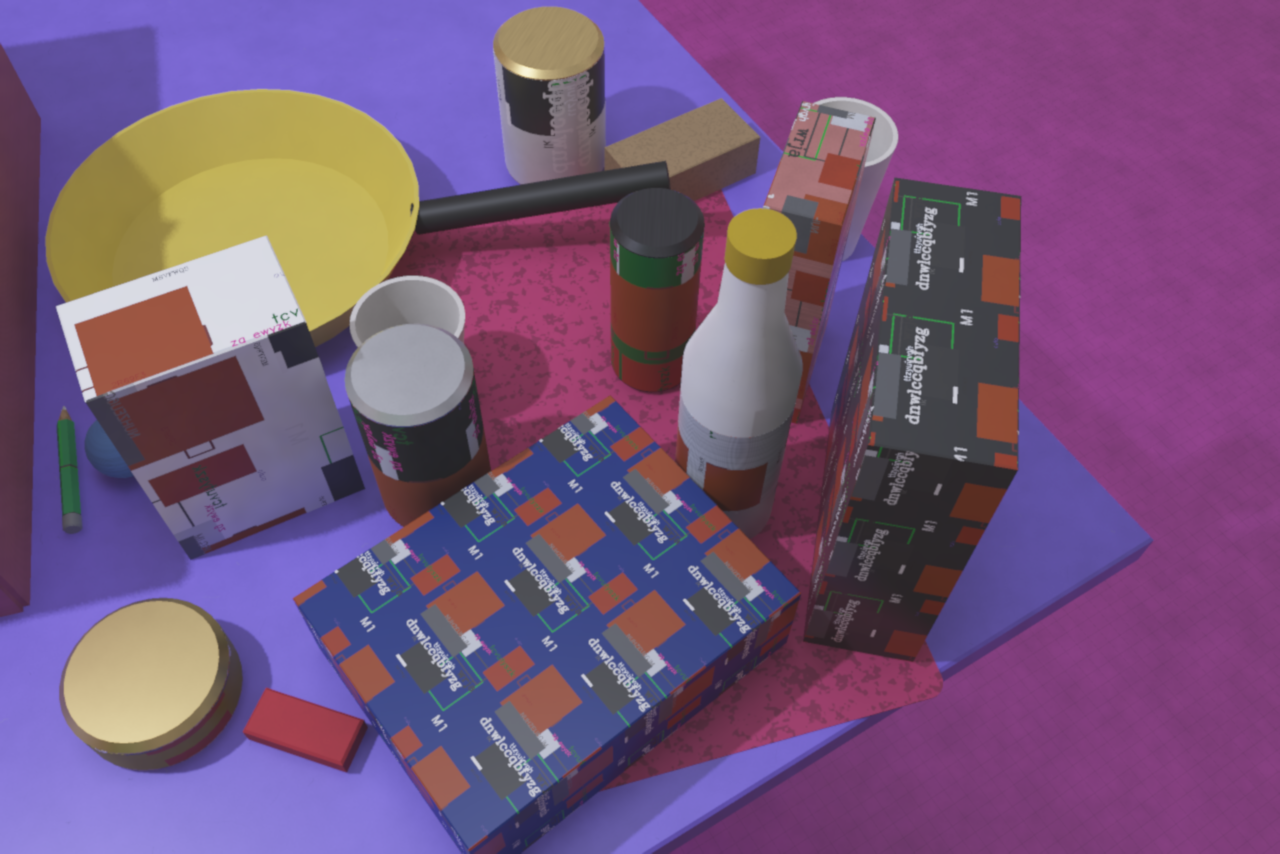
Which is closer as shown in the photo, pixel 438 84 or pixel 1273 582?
pixel 438 84

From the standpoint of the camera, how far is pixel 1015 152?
211.3cm

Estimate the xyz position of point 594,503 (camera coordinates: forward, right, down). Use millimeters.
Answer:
(615, -24, 41)

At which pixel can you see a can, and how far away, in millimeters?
[551, 93], 753 millimeters

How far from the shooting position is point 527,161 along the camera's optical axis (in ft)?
2.649

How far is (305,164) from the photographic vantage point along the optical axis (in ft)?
2.758

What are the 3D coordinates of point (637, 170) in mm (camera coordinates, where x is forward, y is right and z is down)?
(746, -2, -166)

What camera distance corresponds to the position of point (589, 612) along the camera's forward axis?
0.580 metres

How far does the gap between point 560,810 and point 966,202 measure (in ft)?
1.170

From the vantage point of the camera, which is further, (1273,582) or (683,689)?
(1273,582)

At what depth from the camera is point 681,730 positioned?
0.612 meters

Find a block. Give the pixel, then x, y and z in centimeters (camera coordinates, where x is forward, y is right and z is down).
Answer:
(306, 729), at (59.5, -17.3, 15.7)

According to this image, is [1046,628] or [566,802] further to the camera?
[1046,628]

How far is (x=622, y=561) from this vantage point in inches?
23.46

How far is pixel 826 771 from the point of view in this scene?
1468 millimetres

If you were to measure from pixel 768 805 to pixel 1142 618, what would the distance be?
0.594m

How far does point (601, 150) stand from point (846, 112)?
0.247 m

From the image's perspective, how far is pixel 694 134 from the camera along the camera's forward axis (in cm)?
81.8

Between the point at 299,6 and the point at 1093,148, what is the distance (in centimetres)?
162.8
